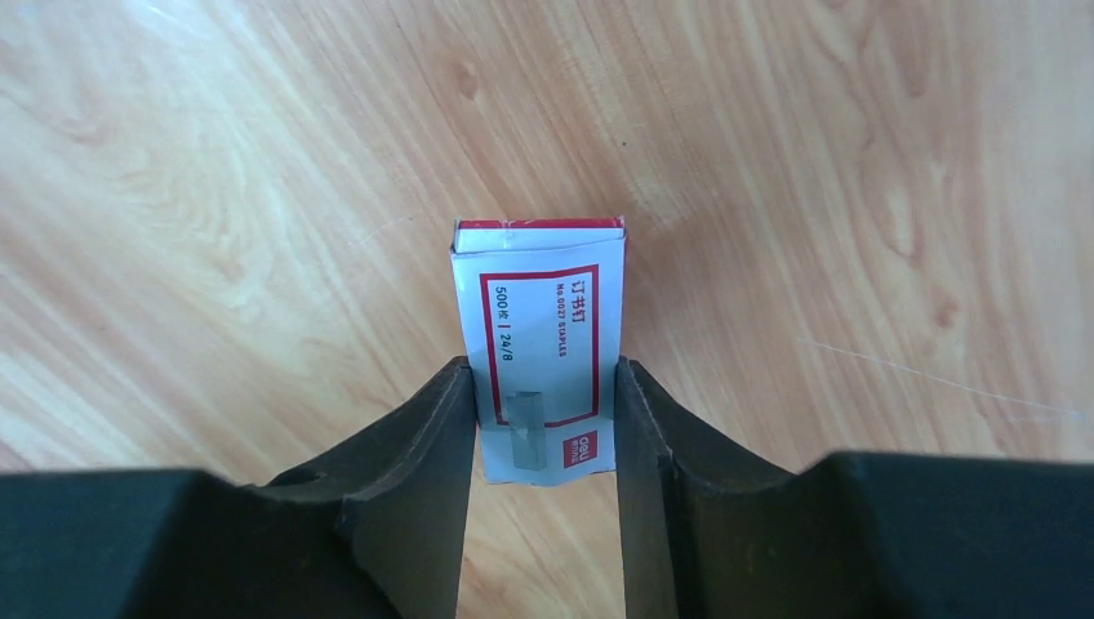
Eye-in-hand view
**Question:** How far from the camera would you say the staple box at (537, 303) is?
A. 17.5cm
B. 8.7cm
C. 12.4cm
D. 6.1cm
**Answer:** C. 12.4cm

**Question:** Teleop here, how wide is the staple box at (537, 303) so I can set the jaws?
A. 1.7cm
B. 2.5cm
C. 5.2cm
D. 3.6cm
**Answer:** D. 3.6cm

